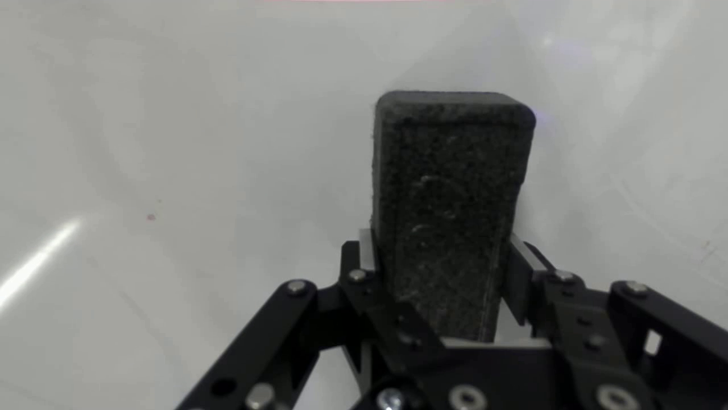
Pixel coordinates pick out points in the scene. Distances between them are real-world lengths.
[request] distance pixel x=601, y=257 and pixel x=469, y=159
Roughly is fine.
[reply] 120 mm.
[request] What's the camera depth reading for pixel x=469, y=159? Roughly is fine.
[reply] 135 mm.
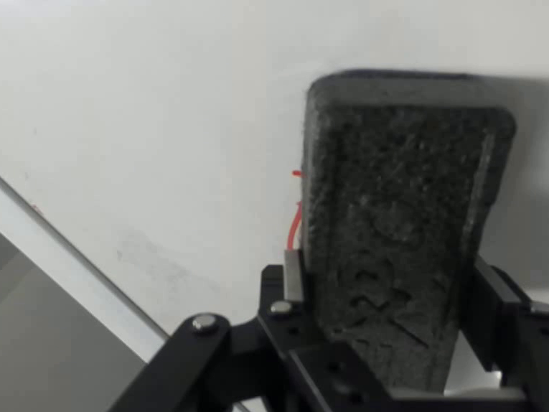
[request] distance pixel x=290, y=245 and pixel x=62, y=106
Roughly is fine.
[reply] 102 mm.
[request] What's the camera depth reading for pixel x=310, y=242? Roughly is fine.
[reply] 139 mm.
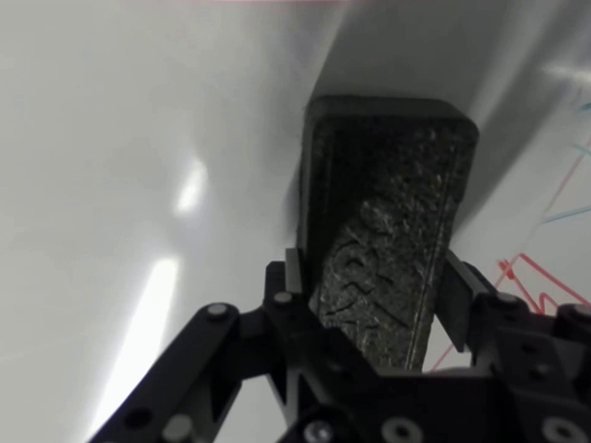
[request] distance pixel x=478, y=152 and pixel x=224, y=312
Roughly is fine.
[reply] 118 mm.
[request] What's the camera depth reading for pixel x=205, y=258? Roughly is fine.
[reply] 182 mm.
